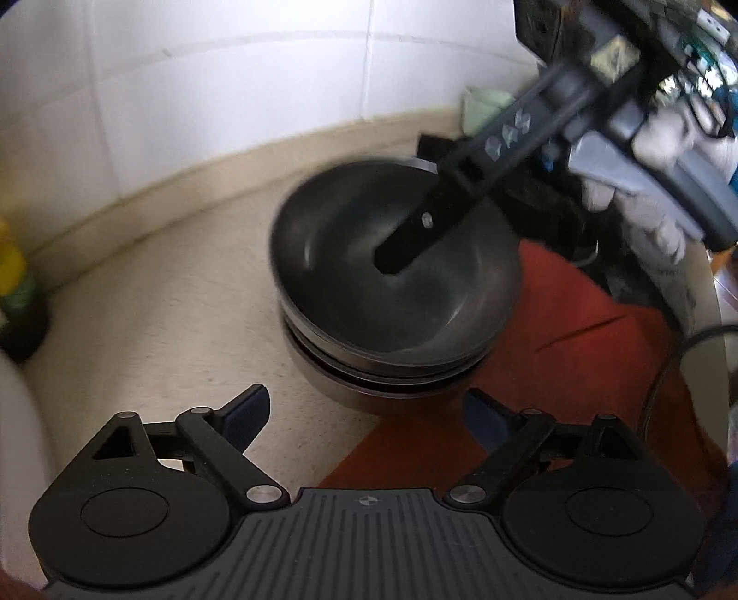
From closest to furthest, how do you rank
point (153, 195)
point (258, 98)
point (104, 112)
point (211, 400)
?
point (211, 400)
point (104, 112)
point (153, 195)
point (258, 98)

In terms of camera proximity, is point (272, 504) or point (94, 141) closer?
point (272, 504)

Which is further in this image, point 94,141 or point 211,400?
point 94,141

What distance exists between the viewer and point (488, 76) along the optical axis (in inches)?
23.46

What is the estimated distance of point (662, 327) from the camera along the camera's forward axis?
0.680ft

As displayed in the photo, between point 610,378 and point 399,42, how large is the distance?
1.642 feet

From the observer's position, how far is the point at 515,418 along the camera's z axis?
0.321 feet

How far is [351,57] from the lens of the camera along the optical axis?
363 millimetres

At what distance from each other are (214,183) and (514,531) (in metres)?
0.376

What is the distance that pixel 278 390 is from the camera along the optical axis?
17.7 cm

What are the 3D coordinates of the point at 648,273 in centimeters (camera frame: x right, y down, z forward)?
(30.6, -4.1, 28.4)

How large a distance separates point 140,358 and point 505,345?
0.748 feet

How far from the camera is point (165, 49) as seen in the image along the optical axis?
0.205m

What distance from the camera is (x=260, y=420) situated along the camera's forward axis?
0.391 feet

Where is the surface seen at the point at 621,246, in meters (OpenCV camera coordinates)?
(0.290, -0.074, 0.313)

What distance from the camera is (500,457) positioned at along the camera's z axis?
2.86 inches

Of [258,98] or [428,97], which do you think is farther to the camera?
[428,97]

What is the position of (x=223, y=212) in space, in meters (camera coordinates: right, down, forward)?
(-0.133, -0.091, 0.290)

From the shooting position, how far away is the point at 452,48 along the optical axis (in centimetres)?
47.1

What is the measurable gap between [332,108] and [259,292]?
30.7cm

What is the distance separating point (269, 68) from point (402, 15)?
0.237 m

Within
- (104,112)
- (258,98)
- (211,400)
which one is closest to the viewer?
(211,400)

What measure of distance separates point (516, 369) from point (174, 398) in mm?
198
